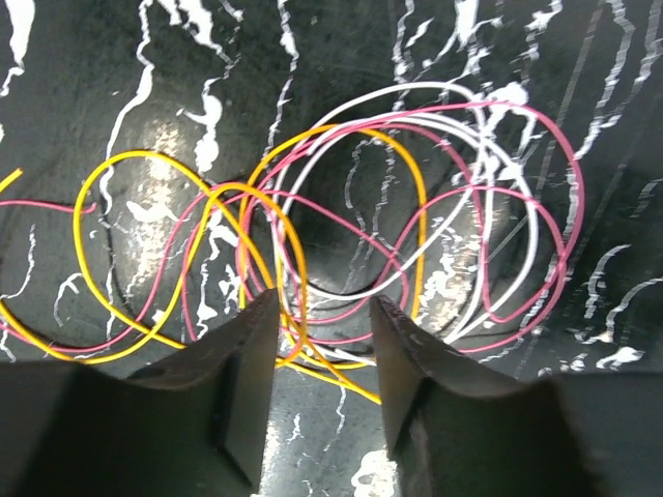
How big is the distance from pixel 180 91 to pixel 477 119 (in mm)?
117

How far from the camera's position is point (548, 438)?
3.3 cm

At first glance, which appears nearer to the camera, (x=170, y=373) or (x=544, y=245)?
(x=170, y=373)

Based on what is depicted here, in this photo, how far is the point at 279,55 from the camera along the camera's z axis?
0.150 metres

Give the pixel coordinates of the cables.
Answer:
(420,207)

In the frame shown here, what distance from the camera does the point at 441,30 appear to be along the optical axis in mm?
152

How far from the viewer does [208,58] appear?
14.8 cm

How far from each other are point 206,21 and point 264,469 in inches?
8.36

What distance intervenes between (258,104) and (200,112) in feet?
0.073

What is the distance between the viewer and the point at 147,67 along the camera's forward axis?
0.483 ft

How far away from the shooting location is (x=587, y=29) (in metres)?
0.157

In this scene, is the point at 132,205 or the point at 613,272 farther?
the point at 613,272

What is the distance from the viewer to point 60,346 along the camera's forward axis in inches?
7.10

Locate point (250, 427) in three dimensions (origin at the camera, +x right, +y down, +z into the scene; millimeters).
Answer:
(-17, 36, 82)

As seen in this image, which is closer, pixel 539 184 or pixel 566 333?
pixel 539 184

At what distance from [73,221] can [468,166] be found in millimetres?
165

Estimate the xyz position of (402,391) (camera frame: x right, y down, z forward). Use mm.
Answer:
(12, 23, 68)

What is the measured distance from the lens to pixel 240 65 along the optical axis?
150 mm
